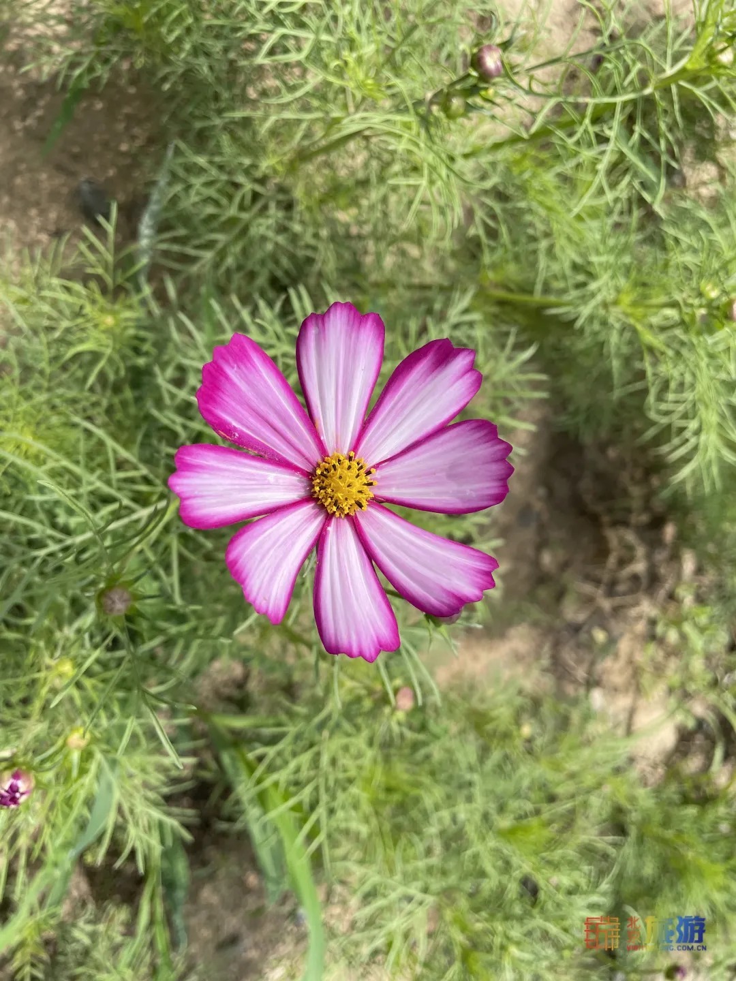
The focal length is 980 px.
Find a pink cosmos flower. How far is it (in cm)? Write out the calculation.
Position in the image: (345, 477)
Endpoints: (231, 338), (454, 612)
Size in pixels = sqrt((454 - 231)^2 + (612 - 338)^2) = 353 px
True size: about 7.0 cm
Distance = focal length * true size / size in pixels = 980 * 7.0 / 353 = 19.4 cm
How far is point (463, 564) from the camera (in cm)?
19.1
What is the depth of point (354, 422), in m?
0.202
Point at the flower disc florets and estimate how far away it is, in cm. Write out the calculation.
Position in the image: (343, 484)
Endpoints: (332, 454), (352, 513)
Size in pixels = sqrt((352 - 332)^2 + (513 - 454)^2) = 62 px
True size: about 1.3 cm
Distance = focal length * true size / size in pixels = 980 * 1.3 / 62 = 20.5 cm
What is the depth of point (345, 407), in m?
0.200
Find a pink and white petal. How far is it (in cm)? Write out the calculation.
Position in the image: (339, 370)
Endpoints: (334, 450), (343, 303)
Size in pixels = sqrt((343 - 334)^2 + (450 - 303)^2) = 147 px
True size: about 3.0 cm
Distance = focal length * true size / size in pixels = 980 * 3.0 / 147 = 20.0 cm
